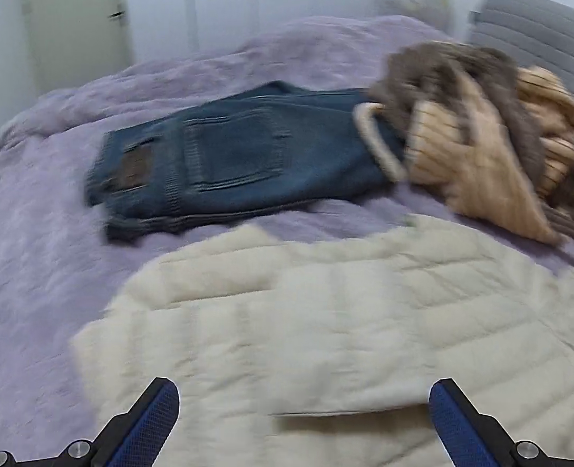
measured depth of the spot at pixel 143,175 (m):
0.376
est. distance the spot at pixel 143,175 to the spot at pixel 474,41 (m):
1.420
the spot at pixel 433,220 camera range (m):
0.340
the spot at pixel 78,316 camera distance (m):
0.280
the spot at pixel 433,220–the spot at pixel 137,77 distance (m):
0.818
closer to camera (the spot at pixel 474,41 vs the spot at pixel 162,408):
spot at pixel 162,408
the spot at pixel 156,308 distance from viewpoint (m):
0.251
